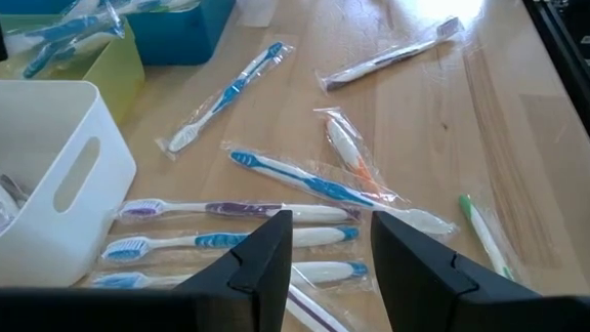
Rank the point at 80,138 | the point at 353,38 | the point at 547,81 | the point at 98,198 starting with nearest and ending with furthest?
the point at 80,138, the point at 98,198, the point at 547,81, the point at 353,38

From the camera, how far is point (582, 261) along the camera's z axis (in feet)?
0.729

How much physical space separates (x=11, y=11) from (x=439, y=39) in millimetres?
509

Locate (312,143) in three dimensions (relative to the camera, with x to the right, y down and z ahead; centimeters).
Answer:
(1.6, -2.0, 30.3)

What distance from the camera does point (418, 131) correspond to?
30.3 cm

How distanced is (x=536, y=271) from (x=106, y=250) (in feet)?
0.994

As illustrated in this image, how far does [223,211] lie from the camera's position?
0.853 ft

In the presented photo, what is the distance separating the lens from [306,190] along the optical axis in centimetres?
26.9

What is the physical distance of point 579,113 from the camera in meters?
0.314

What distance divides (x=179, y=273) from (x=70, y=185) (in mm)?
94

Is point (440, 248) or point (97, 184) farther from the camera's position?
point (97, 184)

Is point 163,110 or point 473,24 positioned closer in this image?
point 163,110

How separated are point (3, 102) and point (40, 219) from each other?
0.143m

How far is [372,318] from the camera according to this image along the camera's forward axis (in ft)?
0.685

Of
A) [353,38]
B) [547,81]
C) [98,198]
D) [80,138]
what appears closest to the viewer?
[80,138]

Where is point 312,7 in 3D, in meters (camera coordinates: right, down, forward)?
(0.025, -0.217, 0.454)

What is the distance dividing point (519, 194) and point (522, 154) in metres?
0.045

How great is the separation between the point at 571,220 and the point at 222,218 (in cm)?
26.3

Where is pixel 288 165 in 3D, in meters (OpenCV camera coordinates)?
(-0.006, 0.000, 0.283)

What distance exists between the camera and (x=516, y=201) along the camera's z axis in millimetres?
254

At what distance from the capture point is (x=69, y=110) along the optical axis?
0.873 feet

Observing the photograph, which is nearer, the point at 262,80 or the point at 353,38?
the point at 262,80

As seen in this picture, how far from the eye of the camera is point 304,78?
36.2cm
